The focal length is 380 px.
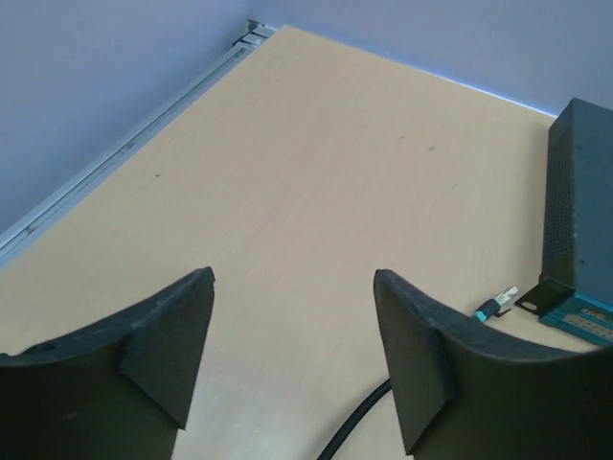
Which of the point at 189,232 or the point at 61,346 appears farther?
the point at 189,232

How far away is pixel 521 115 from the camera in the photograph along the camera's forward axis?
1.531 feet

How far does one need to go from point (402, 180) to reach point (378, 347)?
6.86 inches

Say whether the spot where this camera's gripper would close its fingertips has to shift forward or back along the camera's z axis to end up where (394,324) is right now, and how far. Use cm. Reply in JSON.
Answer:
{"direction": "back", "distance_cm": 3.3}

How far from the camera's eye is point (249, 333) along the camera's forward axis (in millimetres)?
254

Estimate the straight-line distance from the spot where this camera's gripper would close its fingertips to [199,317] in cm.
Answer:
4.0

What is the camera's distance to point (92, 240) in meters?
0.28

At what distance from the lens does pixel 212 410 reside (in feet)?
0.73

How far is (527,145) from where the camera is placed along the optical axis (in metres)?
0.43

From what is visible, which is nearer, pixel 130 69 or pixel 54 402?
pixel 54 402

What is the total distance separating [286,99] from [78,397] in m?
0.41

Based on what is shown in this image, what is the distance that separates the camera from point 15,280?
255 mm

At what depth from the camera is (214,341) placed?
247 millimetres

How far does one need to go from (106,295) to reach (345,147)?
25.6 centimetres

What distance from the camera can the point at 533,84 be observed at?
1.552ft

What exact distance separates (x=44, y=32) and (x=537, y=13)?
0.49 meters

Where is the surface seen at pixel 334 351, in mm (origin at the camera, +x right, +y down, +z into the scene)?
(17, 78, 254)

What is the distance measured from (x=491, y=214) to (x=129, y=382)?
350 millimetres

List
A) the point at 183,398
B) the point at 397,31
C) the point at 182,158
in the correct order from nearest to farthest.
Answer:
the point at 183,398 < the point at 182,158 < the point at 397,31

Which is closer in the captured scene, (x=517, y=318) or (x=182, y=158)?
(x=517, y=318)

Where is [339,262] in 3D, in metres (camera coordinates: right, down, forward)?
(0.024, 0.021, 0.299)

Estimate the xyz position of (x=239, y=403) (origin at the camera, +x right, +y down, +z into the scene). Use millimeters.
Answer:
(-42, 102, 226)

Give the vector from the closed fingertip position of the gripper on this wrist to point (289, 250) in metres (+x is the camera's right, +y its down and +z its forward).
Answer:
(-0.010, -0.004, 0.150)

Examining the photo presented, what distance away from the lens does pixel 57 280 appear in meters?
0.26

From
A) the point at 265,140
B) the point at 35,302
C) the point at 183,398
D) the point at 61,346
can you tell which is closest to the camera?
the point at 61,346

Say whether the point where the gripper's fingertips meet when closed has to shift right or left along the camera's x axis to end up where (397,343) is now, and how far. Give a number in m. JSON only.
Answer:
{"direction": "right", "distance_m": 0.032}

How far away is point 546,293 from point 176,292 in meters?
0.27
